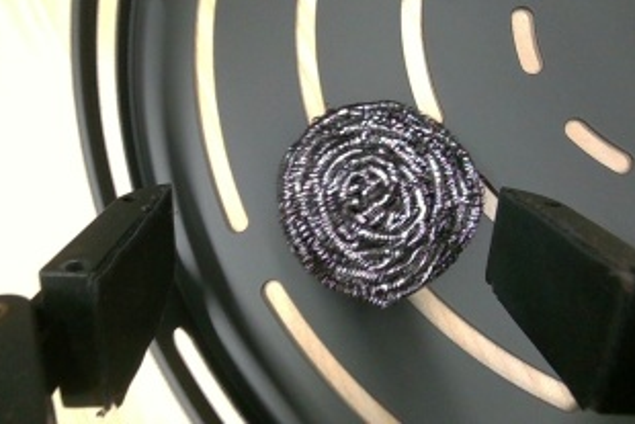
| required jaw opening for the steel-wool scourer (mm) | 55 |
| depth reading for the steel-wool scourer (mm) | 121 |
